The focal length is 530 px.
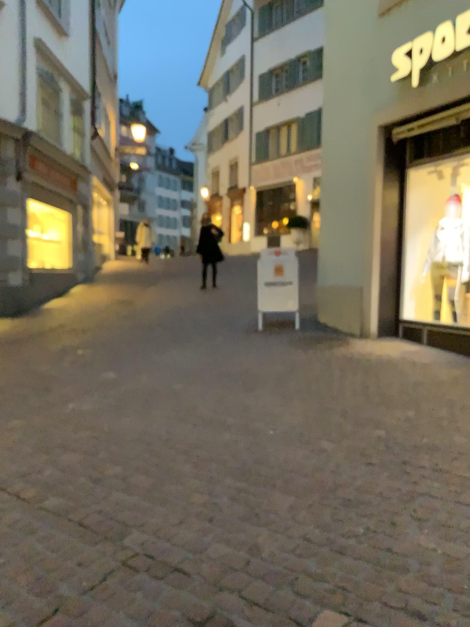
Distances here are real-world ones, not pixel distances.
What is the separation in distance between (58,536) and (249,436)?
1.35 metres

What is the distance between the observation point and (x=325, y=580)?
1.92m

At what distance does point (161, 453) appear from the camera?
318cm

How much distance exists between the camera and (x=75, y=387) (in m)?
4.63

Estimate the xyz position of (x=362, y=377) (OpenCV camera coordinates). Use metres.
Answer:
(1.10, 0.61, 4.55)

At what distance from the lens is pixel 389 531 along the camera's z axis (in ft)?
7.25

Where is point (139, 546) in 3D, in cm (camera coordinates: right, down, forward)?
(-40, 101, 222)

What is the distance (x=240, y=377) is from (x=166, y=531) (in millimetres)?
2386

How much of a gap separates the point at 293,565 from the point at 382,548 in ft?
1.20

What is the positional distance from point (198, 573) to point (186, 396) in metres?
2.25

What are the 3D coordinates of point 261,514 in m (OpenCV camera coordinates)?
(0.13, 0.95, 2.41)

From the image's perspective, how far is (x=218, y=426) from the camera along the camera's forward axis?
357 cm

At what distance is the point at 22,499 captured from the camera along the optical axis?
272 centimetres

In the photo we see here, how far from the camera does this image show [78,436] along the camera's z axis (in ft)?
11.7

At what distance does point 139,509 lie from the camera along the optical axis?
8.30ft

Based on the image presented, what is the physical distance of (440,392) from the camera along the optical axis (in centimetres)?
402

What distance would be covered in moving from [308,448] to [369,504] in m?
0.70

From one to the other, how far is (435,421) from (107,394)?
256 centimetres
